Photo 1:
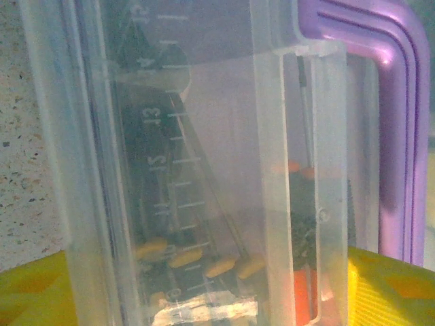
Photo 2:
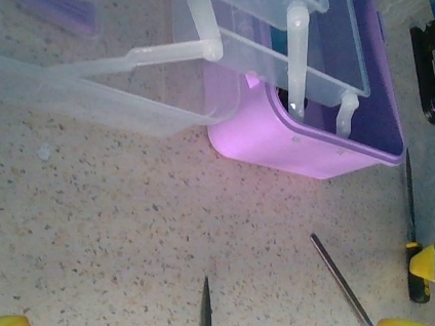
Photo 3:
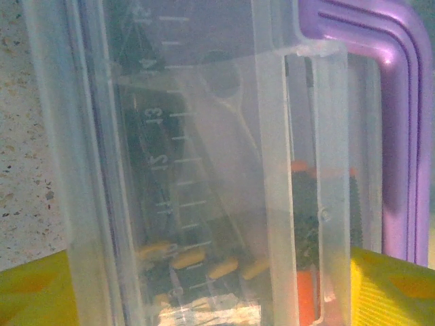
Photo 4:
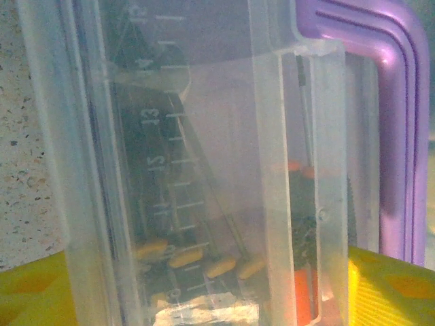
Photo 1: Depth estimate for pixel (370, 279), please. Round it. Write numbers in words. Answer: seven centimetres
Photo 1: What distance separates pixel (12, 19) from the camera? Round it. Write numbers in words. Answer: fourteen centimetres
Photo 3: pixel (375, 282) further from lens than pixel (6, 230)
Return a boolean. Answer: false
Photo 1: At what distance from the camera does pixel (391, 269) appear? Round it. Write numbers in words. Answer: seven centimetres
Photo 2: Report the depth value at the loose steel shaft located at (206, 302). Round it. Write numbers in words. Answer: twenty-four centimetres
